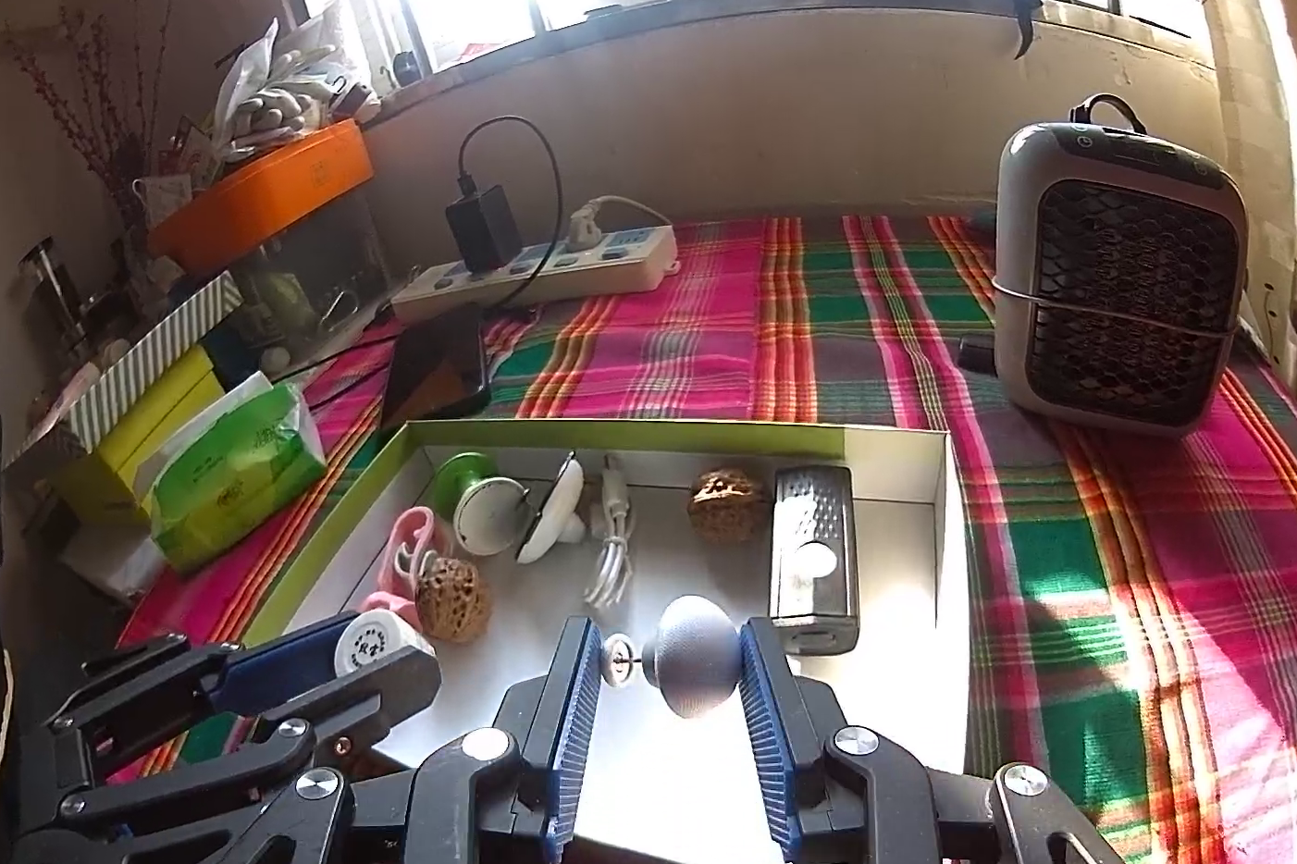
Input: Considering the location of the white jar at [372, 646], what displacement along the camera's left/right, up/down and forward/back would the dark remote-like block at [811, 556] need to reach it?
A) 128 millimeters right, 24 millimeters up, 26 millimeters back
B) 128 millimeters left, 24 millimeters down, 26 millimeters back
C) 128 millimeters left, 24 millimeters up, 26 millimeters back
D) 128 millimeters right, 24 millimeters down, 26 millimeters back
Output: B
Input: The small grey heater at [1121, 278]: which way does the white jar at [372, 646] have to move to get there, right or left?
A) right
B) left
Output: A
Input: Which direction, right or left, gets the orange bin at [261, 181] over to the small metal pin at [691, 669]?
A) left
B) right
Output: B
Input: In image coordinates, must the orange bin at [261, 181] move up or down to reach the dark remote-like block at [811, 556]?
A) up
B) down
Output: B
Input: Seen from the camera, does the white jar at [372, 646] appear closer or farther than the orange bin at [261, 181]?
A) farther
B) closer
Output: B
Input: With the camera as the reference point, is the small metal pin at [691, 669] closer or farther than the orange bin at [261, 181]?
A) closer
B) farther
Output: A
